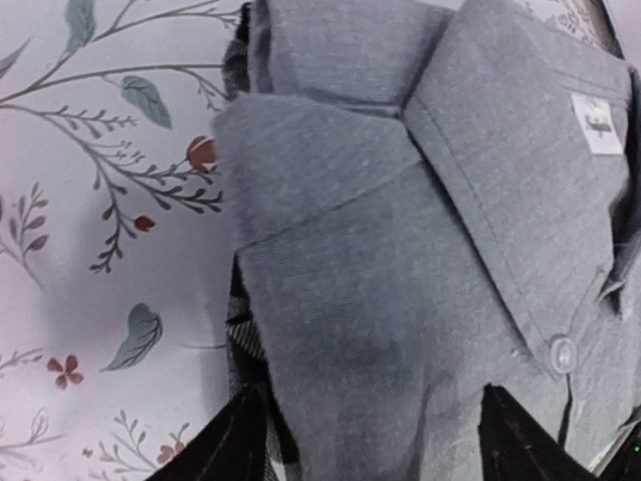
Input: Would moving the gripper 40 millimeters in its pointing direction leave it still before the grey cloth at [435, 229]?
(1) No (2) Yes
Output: 1
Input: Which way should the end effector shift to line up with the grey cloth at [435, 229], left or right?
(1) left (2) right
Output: 2
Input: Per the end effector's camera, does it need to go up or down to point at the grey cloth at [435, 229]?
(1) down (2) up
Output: 2
